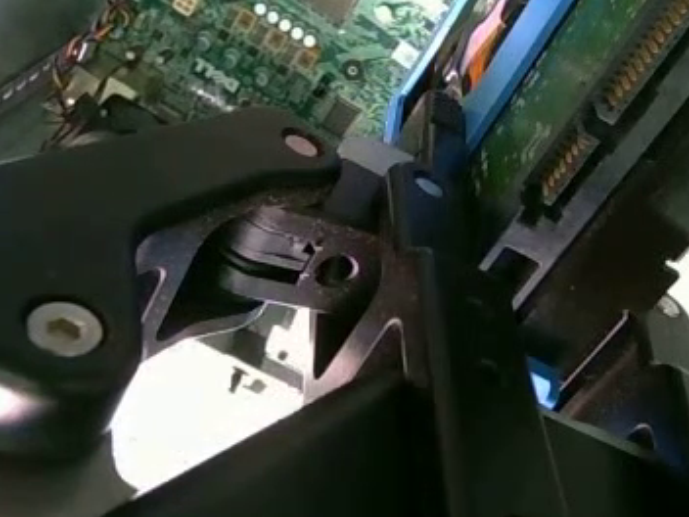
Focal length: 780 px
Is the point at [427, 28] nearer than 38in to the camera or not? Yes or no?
Yes.
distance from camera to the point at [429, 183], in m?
Roughly 0.125m.
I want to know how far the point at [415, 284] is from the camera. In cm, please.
Roughly 9.4cm from the viewpoint.
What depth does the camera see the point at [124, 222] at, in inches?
That's 3.4in.
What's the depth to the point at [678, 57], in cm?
It's 10.1cm away.
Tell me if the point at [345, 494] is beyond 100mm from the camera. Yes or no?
No.
